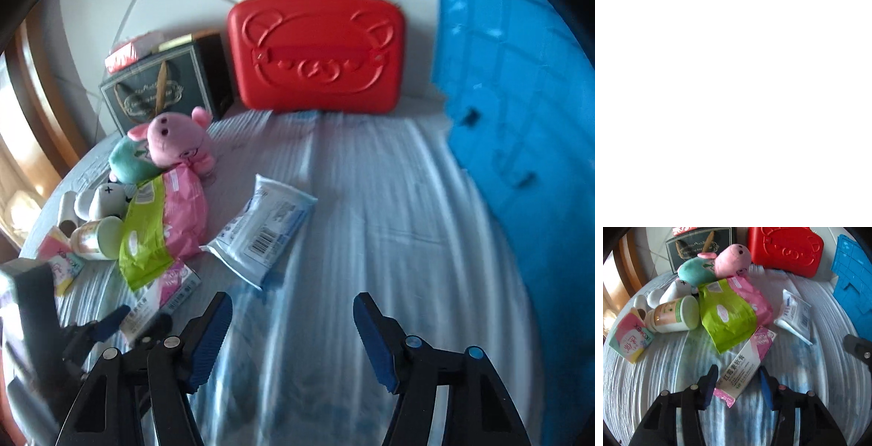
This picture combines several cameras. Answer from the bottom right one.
[INFO] required jaw opening for the medicine box located at (747, 361) (centimetres): 3
